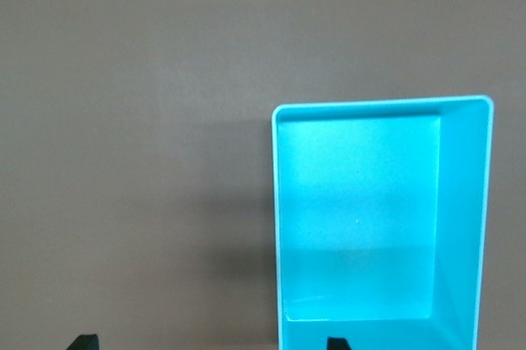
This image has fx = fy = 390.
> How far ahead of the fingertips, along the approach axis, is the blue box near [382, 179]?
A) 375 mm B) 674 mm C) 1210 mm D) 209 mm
A)
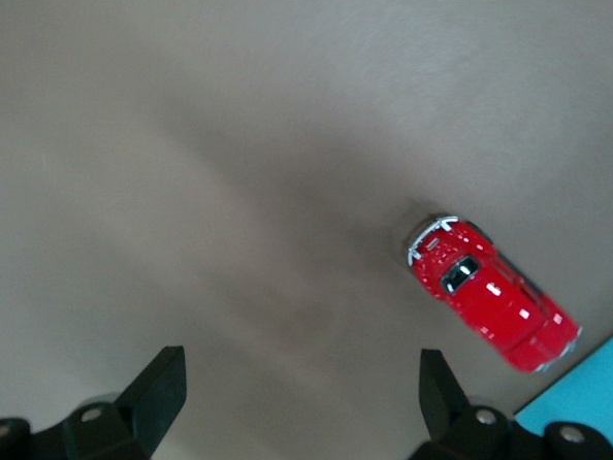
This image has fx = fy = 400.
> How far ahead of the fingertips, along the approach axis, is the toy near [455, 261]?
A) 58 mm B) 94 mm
A)
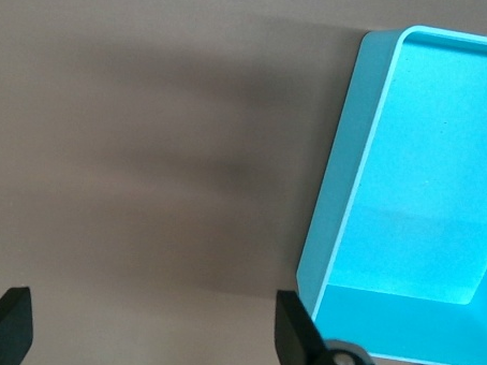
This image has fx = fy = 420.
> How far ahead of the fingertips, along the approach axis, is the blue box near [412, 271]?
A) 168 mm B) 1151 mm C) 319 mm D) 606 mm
C)
